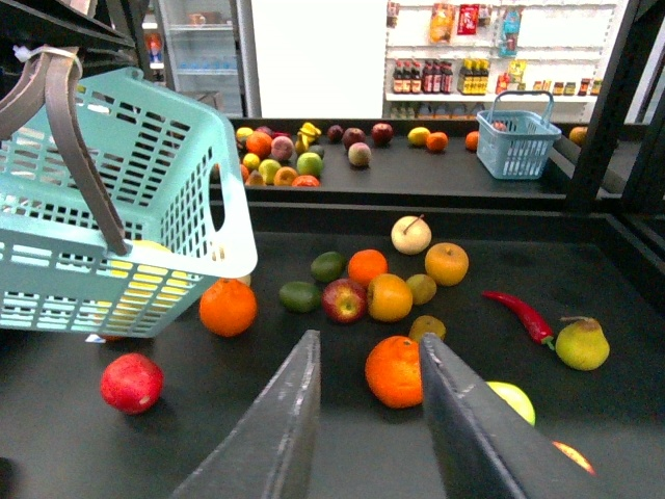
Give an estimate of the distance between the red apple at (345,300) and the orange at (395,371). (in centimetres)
18.8 centimetres
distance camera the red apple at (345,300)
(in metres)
0.721 metres
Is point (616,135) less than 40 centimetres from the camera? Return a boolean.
false
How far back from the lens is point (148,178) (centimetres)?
57.6 centimetres
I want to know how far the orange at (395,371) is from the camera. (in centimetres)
56.2 centimetres
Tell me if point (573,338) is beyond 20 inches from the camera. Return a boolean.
true
